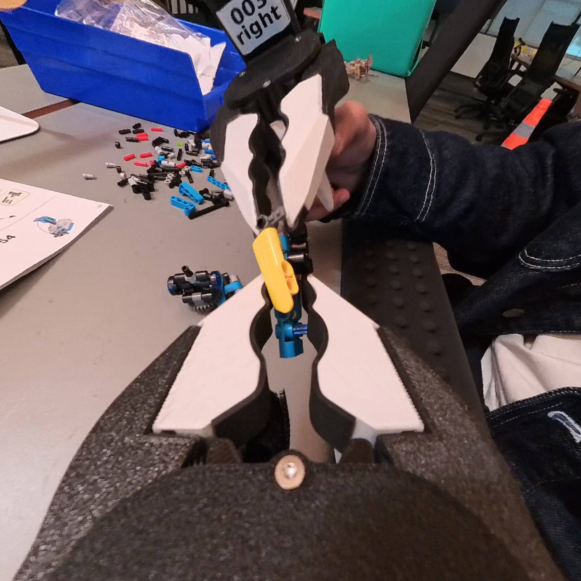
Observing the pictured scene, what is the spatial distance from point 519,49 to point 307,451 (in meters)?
5.285

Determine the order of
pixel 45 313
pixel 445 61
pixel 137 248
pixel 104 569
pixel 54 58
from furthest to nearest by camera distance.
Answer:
pixel 445 61, pixel 54 58, pixel 137 248, pixel 45 313, pixel 104 569

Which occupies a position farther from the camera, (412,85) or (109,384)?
(412,85)

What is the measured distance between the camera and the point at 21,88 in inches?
17.50

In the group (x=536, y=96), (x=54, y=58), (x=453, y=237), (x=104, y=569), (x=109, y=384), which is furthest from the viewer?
(x=536, y=96)

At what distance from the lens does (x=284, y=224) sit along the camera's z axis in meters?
0.126

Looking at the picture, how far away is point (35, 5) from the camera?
0.421 metres

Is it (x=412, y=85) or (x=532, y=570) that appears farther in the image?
(x=412, y=85)

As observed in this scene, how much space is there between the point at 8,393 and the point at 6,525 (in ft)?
0.236

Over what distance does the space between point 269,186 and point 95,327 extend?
167mm

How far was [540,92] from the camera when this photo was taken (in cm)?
258.3

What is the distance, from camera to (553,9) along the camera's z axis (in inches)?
163.79

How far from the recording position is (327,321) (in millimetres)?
97

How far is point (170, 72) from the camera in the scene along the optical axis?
383 millimetres

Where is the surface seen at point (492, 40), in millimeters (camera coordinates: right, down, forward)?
(3272, -4029, 4434)

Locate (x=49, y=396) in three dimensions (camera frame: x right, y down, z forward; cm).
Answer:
(-15.2, 6.7, 16.8)

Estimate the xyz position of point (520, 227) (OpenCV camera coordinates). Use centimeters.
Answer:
(24.2, -6.5, 28.2)

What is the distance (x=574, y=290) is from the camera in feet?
0.686

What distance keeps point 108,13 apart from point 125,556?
2.140 ft

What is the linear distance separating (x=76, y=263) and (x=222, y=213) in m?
0.152

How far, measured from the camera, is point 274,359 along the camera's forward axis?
20.9 cm

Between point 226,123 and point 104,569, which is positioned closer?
point 104,569

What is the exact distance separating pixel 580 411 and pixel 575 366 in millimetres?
62
